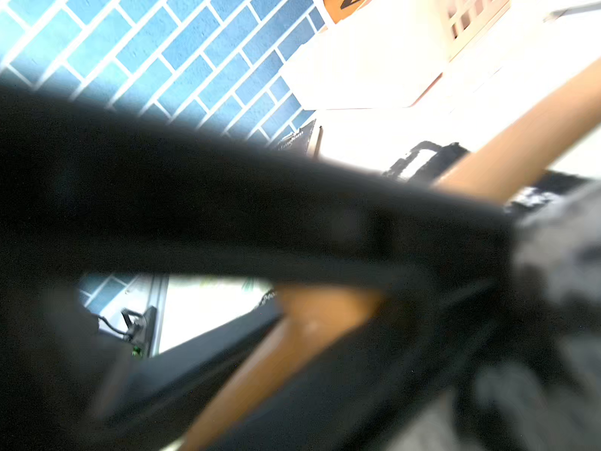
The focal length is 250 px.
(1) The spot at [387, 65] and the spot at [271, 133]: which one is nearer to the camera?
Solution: the spot at [387, 65]
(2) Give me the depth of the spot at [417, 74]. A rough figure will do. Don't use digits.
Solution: thirty centimetres
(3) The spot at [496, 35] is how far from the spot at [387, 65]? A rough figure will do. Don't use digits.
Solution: eleven centimetres
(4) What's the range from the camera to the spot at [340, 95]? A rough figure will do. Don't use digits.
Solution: forty-one centimetres
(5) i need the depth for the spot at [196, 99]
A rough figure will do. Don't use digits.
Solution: fifty-three centimetres
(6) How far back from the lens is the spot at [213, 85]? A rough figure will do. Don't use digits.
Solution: fifty-two centimetres
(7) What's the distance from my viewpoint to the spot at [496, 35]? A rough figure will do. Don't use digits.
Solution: twenty-seven centimetres
